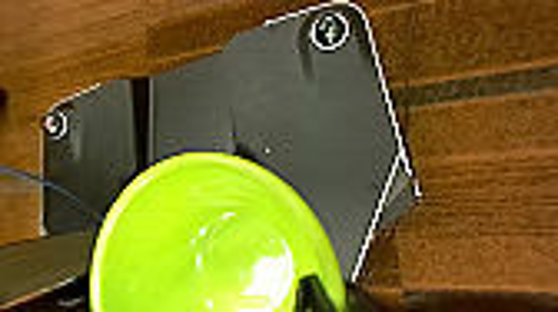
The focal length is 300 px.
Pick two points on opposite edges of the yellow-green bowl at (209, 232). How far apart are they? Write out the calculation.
Real size: about 9.2 cm
Endpoints: (97, 232), (323, 232)
Apparent size = 323 - 97 = 226 px
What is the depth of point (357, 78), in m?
0.423
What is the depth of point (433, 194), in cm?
63.2
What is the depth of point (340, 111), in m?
0.426
